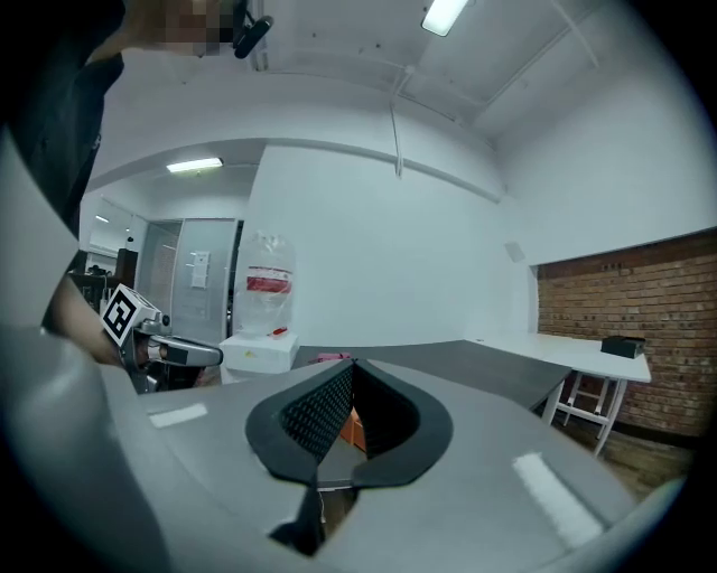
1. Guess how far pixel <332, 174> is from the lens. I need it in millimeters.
984 mm.
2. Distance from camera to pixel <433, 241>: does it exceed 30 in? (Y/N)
Y.
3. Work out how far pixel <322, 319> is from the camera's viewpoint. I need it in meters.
0.930 m.
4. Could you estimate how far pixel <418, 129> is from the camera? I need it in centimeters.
112.7 cm.
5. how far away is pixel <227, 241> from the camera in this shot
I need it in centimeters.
235.7 cm.
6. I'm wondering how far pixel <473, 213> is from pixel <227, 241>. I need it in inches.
131.6 in.
